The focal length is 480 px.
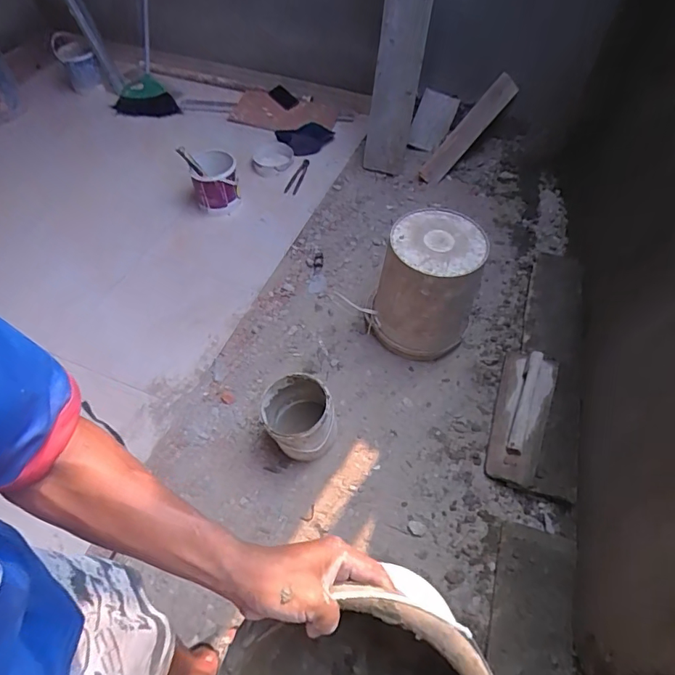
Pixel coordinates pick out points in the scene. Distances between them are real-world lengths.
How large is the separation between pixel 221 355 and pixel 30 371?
1.13 m

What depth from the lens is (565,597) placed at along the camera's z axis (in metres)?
1.05

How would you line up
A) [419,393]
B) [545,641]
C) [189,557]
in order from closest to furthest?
1. [189,557]
2. [545,641]
3. [419,393]

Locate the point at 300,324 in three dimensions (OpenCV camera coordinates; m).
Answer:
(-0.119, -0.043, 1.547)

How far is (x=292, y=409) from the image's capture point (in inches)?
54.00

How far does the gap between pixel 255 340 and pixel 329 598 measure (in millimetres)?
1200

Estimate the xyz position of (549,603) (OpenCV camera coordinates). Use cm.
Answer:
(46.3, 58.0, 105.7)

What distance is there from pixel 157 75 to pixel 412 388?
1.93 meters

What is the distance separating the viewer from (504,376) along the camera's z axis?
1.39m

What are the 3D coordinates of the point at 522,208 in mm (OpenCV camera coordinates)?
(650, -452, 1699)

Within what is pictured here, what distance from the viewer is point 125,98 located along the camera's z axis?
209.1 centimetres

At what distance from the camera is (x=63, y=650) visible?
1.502 feet

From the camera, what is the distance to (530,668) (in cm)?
100.4

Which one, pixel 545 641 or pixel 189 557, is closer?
pixel 189 557

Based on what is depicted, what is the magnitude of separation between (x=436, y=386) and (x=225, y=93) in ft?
5.23

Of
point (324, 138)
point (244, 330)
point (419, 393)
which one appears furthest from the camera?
point (324, 138)

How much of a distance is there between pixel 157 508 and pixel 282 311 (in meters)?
1.22

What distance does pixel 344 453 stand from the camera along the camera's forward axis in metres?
1.30

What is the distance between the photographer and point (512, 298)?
1.56m

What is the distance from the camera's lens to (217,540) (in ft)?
1.27

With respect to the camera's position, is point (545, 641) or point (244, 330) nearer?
point (545, 641)

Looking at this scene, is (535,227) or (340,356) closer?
(340,356)

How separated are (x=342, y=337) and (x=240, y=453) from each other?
44.8 centimetres
